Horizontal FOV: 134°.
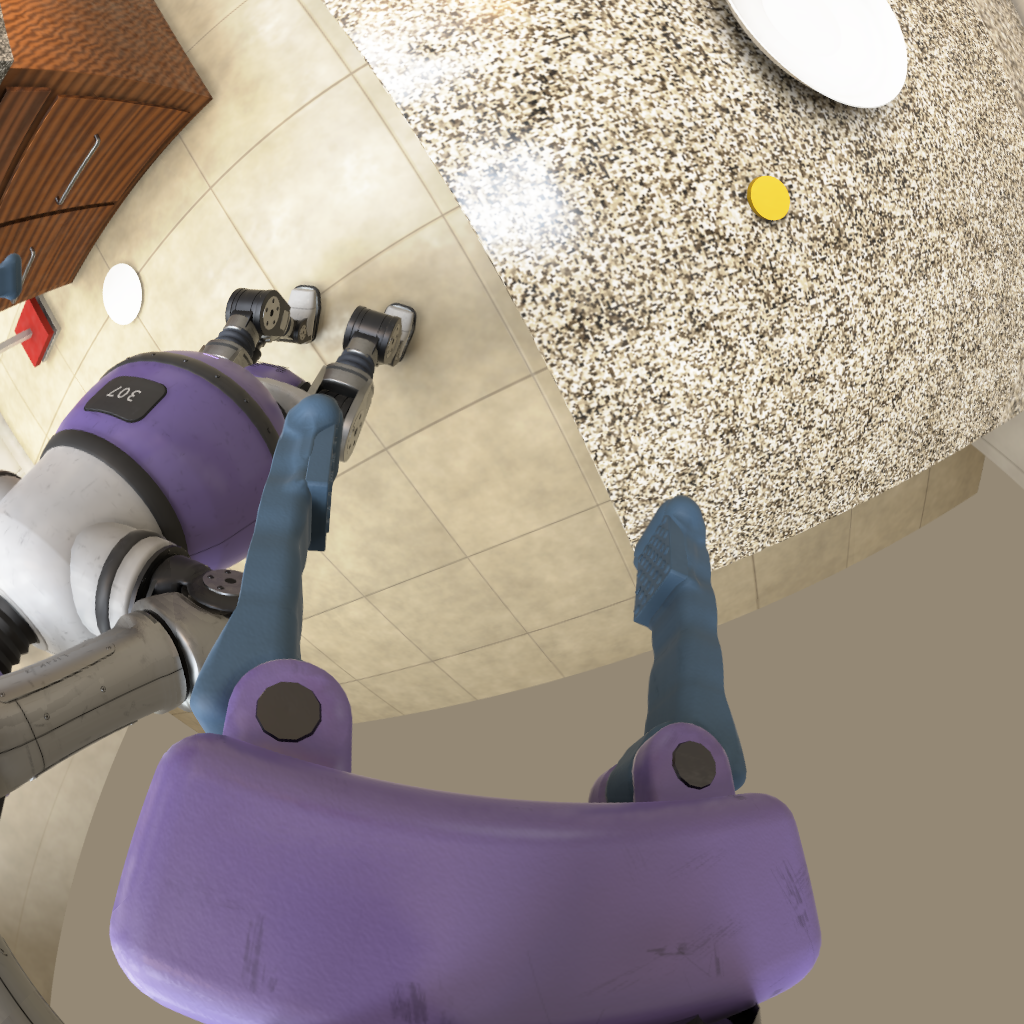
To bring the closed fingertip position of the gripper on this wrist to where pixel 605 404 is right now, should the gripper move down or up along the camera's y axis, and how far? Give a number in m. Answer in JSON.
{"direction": "up", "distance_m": 0.115}

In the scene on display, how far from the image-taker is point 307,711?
0.165ft

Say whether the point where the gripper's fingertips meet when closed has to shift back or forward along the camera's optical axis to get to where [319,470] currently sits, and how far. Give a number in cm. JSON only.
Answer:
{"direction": "back", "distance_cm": 4.2}

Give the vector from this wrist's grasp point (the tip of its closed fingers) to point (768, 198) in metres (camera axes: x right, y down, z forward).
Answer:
(0.277, -0.326, 0.190)

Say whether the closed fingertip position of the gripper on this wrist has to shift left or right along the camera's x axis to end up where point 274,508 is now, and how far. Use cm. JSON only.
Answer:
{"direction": "left", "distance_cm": 4.6}

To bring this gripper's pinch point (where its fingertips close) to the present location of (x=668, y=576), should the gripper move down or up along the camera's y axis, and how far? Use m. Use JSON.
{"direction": "down", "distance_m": 0.026}

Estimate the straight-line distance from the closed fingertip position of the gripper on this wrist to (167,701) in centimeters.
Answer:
31.3

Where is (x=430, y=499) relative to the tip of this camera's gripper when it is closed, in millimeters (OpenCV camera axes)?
(-318, -40, 1564)

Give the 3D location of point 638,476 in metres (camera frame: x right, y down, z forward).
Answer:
(0.164, -0.046, 0.549)

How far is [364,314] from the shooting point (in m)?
0.926

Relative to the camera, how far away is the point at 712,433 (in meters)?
0.509

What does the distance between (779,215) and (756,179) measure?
48 mm

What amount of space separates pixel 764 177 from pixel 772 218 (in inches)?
1.88

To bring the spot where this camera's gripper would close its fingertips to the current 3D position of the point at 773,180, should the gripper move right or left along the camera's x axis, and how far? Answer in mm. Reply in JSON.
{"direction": "right", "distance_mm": 282}

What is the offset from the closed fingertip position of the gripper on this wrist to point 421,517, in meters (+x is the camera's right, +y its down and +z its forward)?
(-0.365, 0.032, 1.616)

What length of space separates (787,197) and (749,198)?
0.049 metres

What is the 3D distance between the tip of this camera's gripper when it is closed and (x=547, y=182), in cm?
37.9

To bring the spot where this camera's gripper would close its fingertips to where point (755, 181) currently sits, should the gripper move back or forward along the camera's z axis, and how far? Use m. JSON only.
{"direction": "forward", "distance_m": 0.180}

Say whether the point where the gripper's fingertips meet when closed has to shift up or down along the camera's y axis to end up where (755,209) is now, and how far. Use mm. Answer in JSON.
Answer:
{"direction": "up", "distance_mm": 312}

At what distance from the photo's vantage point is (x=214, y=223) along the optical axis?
101.3 centimetres
